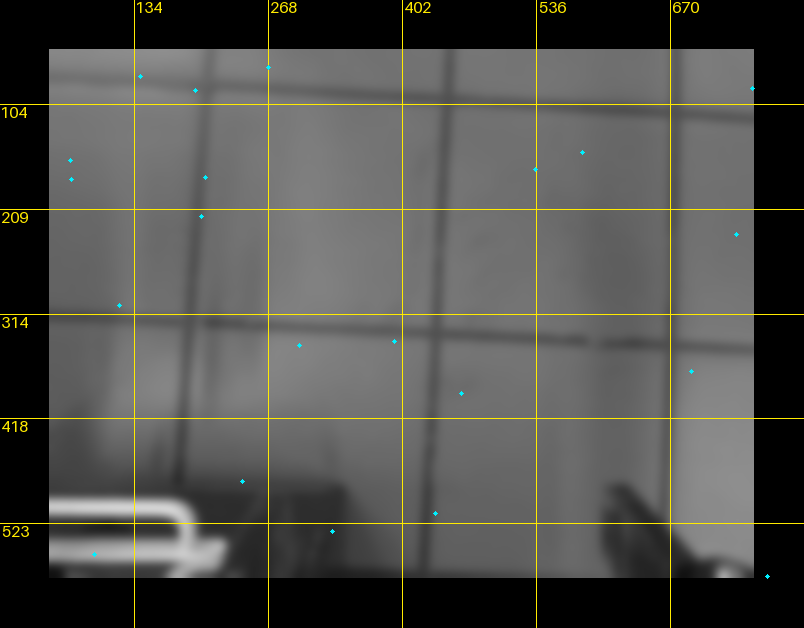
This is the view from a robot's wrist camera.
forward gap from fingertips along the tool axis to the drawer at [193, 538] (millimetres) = 186
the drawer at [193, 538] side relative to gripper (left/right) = left
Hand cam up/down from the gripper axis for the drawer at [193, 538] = down
